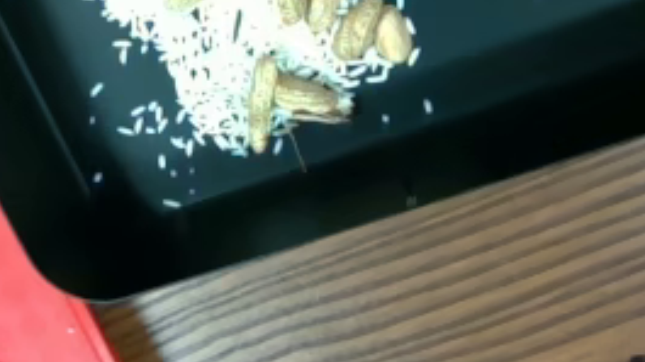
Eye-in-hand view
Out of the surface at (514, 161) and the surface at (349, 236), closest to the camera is the surface at (514, 161).
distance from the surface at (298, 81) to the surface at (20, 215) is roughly 105 millimeters
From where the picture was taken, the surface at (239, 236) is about 277 millimeters away.
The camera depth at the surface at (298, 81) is 267 millimeters.
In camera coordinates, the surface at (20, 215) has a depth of 263 millimeters.
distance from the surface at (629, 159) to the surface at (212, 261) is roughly 146 millimeters
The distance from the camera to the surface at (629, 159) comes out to 283 millimeters.
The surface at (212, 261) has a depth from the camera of 271 millimeters.
